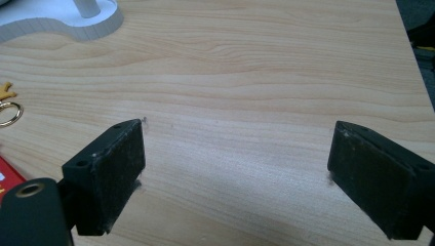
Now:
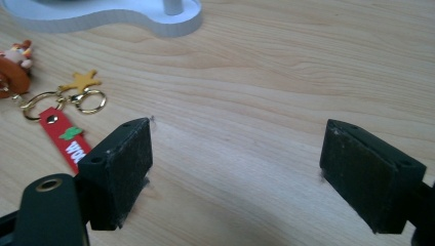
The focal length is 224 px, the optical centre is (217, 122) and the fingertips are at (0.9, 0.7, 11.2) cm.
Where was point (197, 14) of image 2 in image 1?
[114, 13]
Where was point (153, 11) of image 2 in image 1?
[69, 16]
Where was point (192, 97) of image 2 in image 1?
[112, 94]
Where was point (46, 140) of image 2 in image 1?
out of view
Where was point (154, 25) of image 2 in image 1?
[71, 29]
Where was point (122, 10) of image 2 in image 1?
[36, 19]
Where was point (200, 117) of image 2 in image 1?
[119, 111]
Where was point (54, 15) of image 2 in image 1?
out of view
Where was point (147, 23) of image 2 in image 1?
[64, 28]
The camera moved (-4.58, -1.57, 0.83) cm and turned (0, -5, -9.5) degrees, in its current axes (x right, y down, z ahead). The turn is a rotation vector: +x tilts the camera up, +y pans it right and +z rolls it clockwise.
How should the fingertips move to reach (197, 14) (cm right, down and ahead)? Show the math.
In image 1: (114, 13)
Lens distortion: small
With the camera's turn undone = (114, 13) rotated by (0, 5, 9.5) degrees = (155, 3)
Shift in x = 155 − 197 = -42 px
Pixels from centre = 155 − 217 = -62 px
Depth = (focal length × move right − pixels from centre × move ahead) / shift = (224 × (-4.58) − (-62) × 0.83) / (-42) = (-1025.92 − (-51.46)) / (-42) = -974.46 / (-42) = 23.2 cm
Right of the camera = (x − centre x) × depth / focal length = (197 − 217) × 23.2 / 224 = -2.1 cm
Down from the camera = (y − centre y) × depth / focal length = (14 − 122) × 23.2 / 224 = -11.2 cm
Offset = (right, down, depth) − fingertips = (-2.1, -11.2, 23.2) − (0.9, 0.7, 11.2) = (-3.0, -11.9, 12.0) cm
Between the fingers? no
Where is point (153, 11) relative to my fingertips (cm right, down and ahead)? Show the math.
In image 1: (69, 16)
Lens distortion: small
With the camera's turn undone = (69, 16) rotated by (0, 5, 9.5) degrees = (114, 1)
Shift in x = 114 − 153 = -39 px
Pixels from centre = 114 − 217 = -103 px
Depth = (focal length × move right − pixels from centre × move ahead) / shift = (224 × (-4.58) − (-103) × 0.83) / (-39) = (-1025.92 − (-85.49)) / (-39) = -940.43 / (-39) = 24.1 cm
Right of the camera = (x − centre x) × depth / focal length = (153 − 217) × 24.1 / 224 = -6.9 cm
Down from the camera = (y − centre y) × depth / focal length = (11 − 122) × 24.1 / 224 = -11.9 cm
Offset = (right, down, depth) − fingertips = (-6.9, -11.9, 24.1) − (0.9, 0.7, 11.2) = (-7.8, -12.6, 12.9) cm
Between the fingers? no
